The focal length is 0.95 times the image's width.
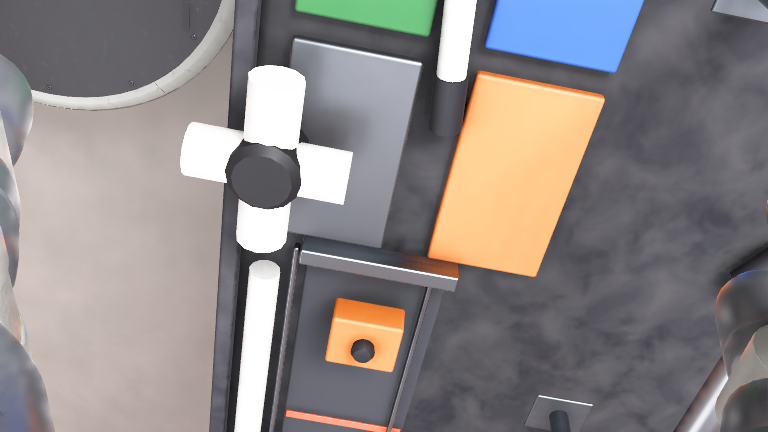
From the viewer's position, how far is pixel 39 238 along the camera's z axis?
5.422 feet

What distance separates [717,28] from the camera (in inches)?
20.54

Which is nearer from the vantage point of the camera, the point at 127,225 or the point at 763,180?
the point at 763,180

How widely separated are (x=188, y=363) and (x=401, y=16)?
152.0 cm

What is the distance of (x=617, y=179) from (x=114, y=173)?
1.209 m

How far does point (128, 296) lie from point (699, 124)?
1.473 m

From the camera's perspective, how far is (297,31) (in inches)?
21.43

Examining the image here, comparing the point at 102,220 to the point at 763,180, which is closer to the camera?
the point at 763,180

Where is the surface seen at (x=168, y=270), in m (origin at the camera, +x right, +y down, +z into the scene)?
(-0.497, 0.126, 1.681)

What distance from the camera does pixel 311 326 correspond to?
2.326 feet

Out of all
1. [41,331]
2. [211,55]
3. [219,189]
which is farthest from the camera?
[41,331]

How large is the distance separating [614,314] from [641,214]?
114 millimetres

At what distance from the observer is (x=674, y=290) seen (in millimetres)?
661

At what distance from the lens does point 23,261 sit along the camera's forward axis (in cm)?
169.6

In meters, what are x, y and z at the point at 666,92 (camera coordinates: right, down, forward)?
(0.214, -0.094, 0.552)

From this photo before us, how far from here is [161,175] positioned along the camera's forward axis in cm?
153.2

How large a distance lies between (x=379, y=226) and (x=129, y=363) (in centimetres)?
144.9

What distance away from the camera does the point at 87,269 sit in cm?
169.6

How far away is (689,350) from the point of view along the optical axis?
70.2 centimetres

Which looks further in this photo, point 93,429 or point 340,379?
point 93,429

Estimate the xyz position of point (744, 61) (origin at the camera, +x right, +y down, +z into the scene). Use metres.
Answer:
(0.264, -0.113, 0.534)

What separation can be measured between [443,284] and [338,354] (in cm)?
11.8

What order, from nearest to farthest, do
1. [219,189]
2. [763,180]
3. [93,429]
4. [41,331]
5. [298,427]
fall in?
[763,180] → [298,427] → [219,189] → [41,331] → [93,429]
